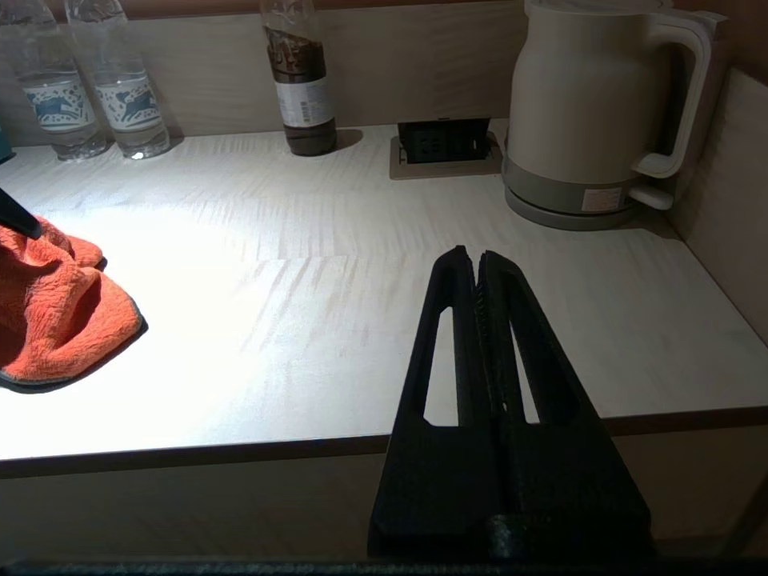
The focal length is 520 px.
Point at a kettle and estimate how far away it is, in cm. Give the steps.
Position in the image: (584, 165)
Opposite edges: (511, 99), (701, 126)
Apparent size = √((701 - 511)² + (126 - 99)²) = 192 px
True size ≈ 16.7 cm
Distance = focal length · true size / apparent size = 520 · 16.7 / 192 = 45.2 cm
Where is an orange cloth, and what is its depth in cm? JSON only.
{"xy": [65, 317], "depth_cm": 36.9}
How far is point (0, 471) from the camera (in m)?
0.32
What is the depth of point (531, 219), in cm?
51.0
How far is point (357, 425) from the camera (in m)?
0.33
